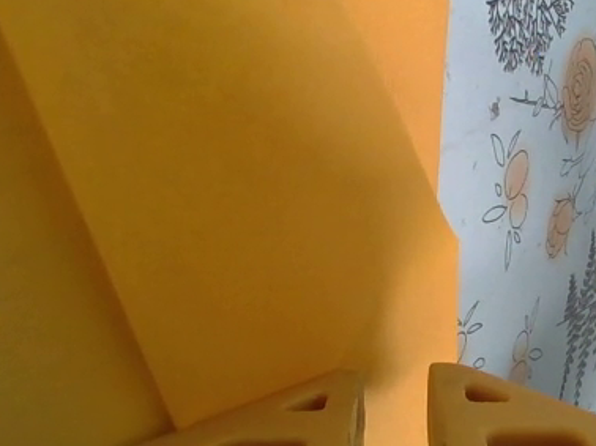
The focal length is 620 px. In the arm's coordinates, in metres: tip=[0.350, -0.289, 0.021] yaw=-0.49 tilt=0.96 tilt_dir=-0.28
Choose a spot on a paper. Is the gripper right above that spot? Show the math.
Paper: at (229, 137)
Where the gripper would land: (377, 389)
Error right in the image ≈ -0.022 m
Error up in the image ≈ 0.044 m
Image right, in the arm's axes = (cos(yaw), sin(yaw)) = (cos(-0.49), sin(-0.49)) = (0.882, -0.471)
Image up, in the arm's axes = (-sin(yaw), cos(yaw)) = (0.471, 0.882)
Move = error right × image right + error up × image up = -0.022 × (0.882, -0.471) + 0.044 × (0.471, 0.882) = (0.001, 0.049) m
Goal = tip + move = (0.350, -0.289) + (0.001, 0.049) = (0.351, -0.240) m
Distance to move = √(0.001² + 0.049²) = 0.049 m
Lined up (within 0.02 m)? 0.049 ≥ 0.02, so no
